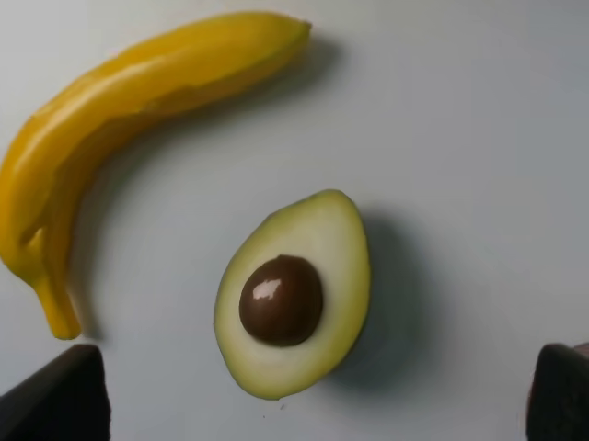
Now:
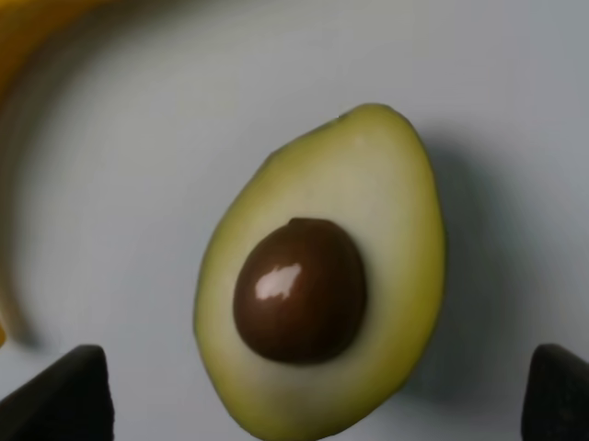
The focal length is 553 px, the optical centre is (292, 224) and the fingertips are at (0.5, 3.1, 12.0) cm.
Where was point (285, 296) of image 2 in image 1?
[270, 298]
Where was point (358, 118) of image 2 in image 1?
[321, 197]
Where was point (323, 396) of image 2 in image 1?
[293, 367]
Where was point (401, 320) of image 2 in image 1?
[343, 319]
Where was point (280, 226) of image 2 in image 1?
[271, 258]
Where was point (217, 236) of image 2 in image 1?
[232, 263]
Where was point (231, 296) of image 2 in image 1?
[238, 300]
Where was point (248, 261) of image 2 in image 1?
[250, 278]
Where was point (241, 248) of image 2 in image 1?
[247, 271]
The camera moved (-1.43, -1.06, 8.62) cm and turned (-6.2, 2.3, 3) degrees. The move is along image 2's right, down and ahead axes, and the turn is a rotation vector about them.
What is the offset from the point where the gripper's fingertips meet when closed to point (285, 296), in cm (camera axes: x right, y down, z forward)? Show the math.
Same point in image 1: (270, 298)
Lens distortion: small
With the camera's turn undone = (270, 298) rotated by (6.2, -2.3, -3) degrees = (250, 239)
Shift in y = 239 − 296 = -57 px
Pixels from centre = 239 − 224 = 15 px
Depth = (focal length × move down − pixels from centre × move ahead) / shift = (553 × (-1.06) − 15 × 8.62) / (-57) = (-586.18 − 129.3) / (-57) = -715.48 / (-57) = 12.6 cm
Right of the camera = (x − centre x) × depth / focal length = (285 − 292) × 12.6 / 553 = -0.2 cm
Down from the camera = (y − centre y) × depth / focal length = (296 − 224) × 12.6 / 553 = 1.6 cm
From the fingertips = (right, down, depth) − fingertips = (-0.2, 1.6, 12.6) − (0.5, 3.1, 12.0) = (-0.7, -1.5, 0.6) cm
Would closing now pinch that exact spot? maybe
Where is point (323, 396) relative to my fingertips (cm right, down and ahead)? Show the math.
Same point in image 1: (293, 367)
Lens distortion: small
With the camera's turn undone = (293, 367) rotated by (6.2, -2.3, -3) degrees = (277, 305)
Shift in y = 305 − 396 = -91 px
Pixels from centre = 305 − 224 = 81 px
Depth = (focal length × move down − pixels from centre × move ahead) / shift = (553 × (-1.06) − 81 × 8.62) / (-91) = (-586.18 − 698.22) / (-91) = -1284.4 / (-91) = 14.1 cm
Right of the camera = (x − centre x) × depth / focal length = (323 − 292) × 14.1 / 553 = 0.8 cm
Down from the camera = (y − centre y) × depth / focal length = (396 − 224) × 14.1 / 553 = 4.4 cm
From the fingertips = (right, down, depth) − fingertips = (0.8, 4.4, 14.1) − (0.5, 3.1, 12.0) = (0.3, 1.3, 2.1) cm
Would closing now pinch that exact spot? no
